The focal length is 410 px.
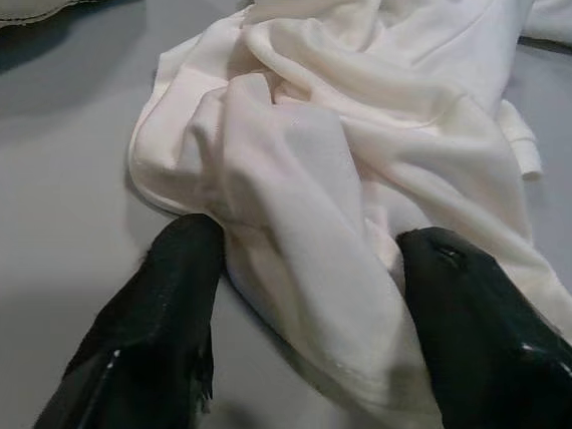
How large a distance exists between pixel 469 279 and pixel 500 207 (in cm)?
5.0

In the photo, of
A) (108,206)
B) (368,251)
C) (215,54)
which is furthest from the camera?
(215,54)

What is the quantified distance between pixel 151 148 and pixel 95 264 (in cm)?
3.6

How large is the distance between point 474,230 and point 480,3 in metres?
0.12

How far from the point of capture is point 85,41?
0.18 metres

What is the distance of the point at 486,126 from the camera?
0.11 metres

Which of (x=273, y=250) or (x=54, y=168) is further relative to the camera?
(x=54, y=168)

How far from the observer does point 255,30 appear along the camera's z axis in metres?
0.14

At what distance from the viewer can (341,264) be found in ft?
0.26

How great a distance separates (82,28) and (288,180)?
16.4 centimetres

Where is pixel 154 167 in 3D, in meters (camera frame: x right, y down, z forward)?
(-0.038, -0.013, 0.115)

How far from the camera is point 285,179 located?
0.08 m

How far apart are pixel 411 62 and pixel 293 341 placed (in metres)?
0.11

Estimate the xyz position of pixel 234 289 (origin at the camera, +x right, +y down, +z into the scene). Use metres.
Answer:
(-0.014, 0.020, 0.106)

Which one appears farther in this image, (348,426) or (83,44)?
(83,44)

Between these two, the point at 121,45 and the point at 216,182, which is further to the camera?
the point at 121,45

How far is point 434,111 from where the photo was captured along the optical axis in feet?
0.40

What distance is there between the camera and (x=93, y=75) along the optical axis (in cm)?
16.5

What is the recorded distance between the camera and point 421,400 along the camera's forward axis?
0.08 meters

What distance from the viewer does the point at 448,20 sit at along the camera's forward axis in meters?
0.16

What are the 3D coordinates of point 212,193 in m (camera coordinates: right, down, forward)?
(-0.019, -0.005, 0.105)

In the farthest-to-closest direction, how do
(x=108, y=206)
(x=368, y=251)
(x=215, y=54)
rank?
(x=215, y=54), (x=108, y=206), (x=368, y=251)

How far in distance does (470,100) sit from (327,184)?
0.06 m
